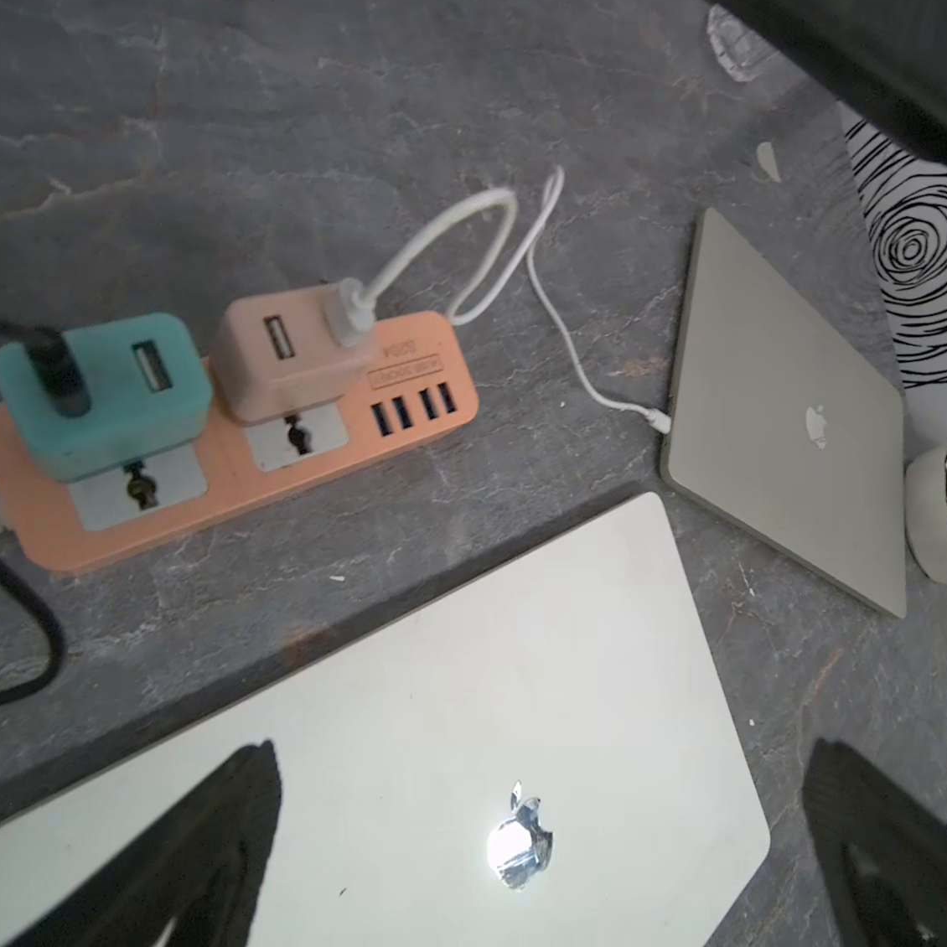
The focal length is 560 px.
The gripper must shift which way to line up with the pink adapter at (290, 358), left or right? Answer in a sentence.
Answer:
Measured against the claw, the pink adapter at (290, 358) lies left.
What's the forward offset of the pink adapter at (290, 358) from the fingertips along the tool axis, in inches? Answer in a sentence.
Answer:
The approach depth from the fingertips to the pink adapter at (290, 358) is about 3.7 inches.
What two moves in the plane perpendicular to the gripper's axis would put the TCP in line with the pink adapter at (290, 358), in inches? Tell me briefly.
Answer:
Move 2.8 inches to the left and 1.4 inches up.
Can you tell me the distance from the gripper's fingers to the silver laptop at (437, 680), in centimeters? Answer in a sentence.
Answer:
From the fingertips, the distance to the silver laptop at (437, 680) comes to 15.1 centimeters.
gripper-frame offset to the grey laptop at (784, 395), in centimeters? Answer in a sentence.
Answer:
The gripper should go 19.4 centimeters to the right, 7.6 centimeters down and 34.8 centimeters forward.
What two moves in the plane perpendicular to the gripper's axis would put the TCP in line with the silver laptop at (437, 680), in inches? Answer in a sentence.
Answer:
The gripper should go 1.7 inches to the left and 3.9 inches down.
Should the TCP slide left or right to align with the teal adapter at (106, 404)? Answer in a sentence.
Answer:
With the gripper as reference, the teal adapter at (106, 404) sits to the left.
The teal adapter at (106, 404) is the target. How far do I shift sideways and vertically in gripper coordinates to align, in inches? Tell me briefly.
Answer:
You'd move 4.1 inches to the left and 1.4 inches up.
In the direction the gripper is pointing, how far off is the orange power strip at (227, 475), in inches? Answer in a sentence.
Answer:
The fingertips would draw even with the orange power strip at (227, 475) after a forward move of 4.0 inches.
